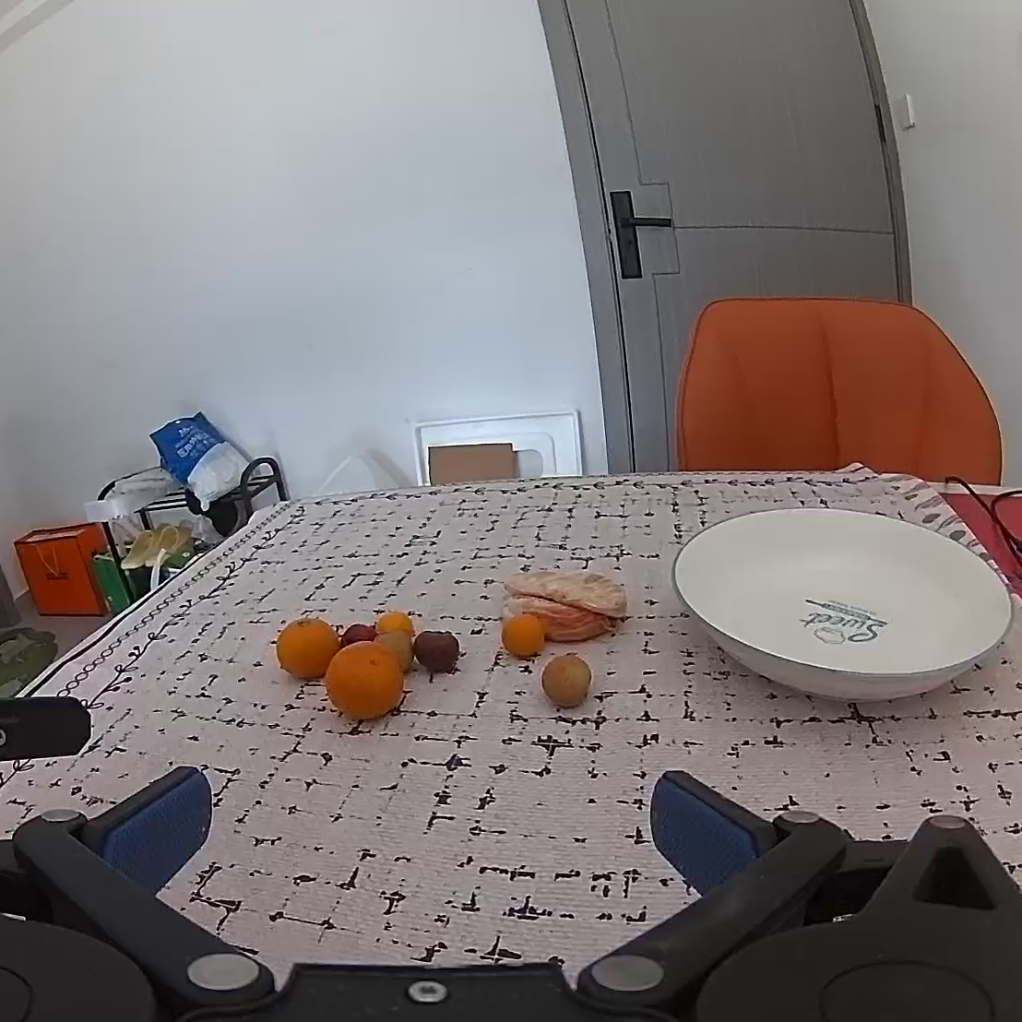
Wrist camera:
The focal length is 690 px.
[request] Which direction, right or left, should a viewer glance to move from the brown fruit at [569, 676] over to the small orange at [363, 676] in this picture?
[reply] left
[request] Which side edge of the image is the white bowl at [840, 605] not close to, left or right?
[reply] left
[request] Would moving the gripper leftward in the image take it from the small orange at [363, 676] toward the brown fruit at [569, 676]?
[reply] no
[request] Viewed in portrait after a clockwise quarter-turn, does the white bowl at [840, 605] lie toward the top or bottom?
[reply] bottom
